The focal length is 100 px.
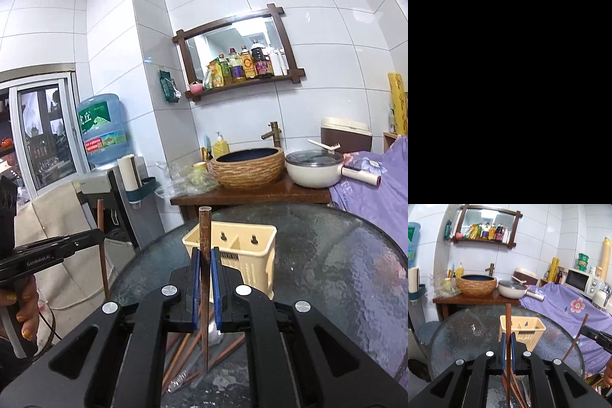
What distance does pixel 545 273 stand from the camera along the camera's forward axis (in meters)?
1.365

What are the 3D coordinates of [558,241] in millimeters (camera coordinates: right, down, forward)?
(768, -1044, 1159)

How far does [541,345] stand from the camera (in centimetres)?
43.8

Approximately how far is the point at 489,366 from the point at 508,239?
1.222 m

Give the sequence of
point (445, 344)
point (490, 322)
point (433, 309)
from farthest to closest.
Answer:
point (433, 309), point (490, 322), point (445, 344)

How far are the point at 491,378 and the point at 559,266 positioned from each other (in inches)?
54.46

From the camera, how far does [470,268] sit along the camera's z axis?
1038 millimetres

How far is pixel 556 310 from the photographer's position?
0.848m

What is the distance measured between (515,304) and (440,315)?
2.449ft

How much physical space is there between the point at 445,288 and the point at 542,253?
4.246 ft

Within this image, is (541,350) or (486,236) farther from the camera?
(486,236)

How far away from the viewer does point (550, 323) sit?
649mm

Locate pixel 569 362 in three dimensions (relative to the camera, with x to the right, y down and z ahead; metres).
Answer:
(0.280, 0.263, 0.336)

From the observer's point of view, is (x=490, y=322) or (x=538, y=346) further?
(x=490, y=322)

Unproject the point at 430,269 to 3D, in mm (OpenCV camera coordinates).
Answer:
(-654, -316, 565)

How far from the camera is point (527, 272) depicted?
1.056m

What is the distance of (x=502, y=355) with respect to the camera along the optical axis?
80 millimetres

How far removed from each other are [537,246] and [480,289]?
99.6 centimetres

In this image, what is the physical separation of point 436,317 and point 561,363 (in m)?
1.039

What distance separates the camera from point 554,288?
42.91 inches

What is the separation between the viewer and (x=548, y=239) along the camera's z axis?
3.672 ft

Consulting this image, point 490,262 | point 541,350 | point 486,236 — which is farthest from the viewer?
point 490,262

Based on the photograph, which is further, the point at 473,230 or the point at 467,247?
the point at 467,247
